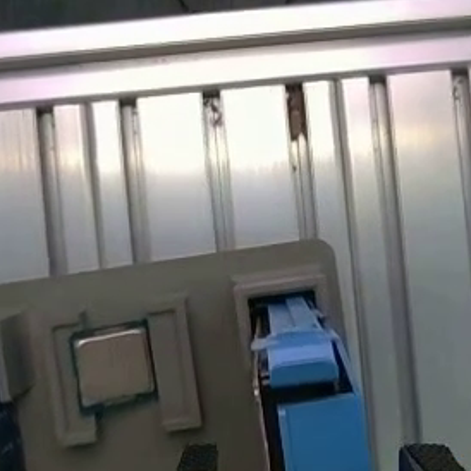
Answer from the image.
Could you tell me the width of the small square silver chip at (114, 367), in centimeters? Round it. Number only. 3
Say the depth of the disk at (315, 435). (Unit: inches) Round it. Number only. 6
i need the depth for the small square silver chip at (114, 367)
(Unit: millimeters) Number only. 305
